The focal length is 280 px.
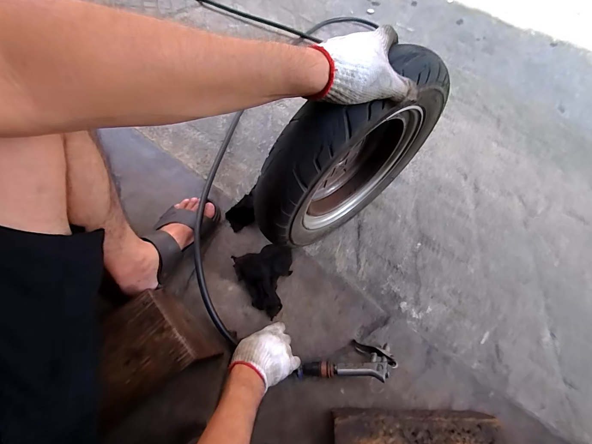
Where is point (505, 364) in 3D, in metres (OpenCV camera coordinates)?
(0.440, 0.299, 0.598)

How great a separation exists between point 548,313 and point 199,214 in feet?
2.705

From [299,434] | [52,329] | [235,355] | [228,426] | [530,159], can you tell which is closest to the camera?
[52,329]

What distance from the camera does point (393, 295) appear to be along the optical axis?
2.064 feet

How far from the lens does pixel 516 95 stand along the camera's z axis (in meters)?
1.076

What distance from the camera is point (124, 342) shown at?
0.471m

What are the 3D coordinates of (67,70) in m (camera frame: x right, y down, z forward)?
(-0.148, -0.098, 0.184)

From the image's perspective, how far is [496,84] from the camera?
1099mm

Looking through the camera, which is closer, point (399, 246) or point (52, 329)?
point (52, 329)

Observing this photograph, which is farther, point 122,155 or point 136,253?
point 122,155

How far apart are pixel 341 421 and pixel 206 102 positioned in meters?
0.541

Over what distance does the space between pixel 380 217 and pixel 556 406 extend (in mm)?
518

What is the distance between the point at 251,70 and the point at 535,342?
79.2 cm

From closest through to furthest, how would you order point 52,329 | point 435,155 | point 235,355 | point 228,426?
point 52,329, point 228,426, point 235,355, point 435,155

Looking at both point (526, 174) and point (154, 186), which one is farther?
point (526, 174)

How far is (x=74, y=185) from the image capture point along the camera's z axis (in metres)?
0.319

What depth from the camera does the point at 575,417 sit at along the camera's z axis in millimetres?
574

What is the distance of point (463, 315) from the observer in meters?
0.633

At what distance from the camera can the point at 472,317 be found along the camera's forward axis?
634 mm

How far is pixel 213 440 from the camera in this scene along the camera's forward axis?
1.085 ft

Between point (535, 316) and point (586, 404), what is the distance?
0.182m

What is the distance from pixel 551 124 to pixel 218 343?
131.0 centimetres

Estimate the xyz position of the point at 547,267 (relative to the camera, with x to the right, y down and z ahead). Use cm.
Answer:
(62.1, 11.2, 70.2)
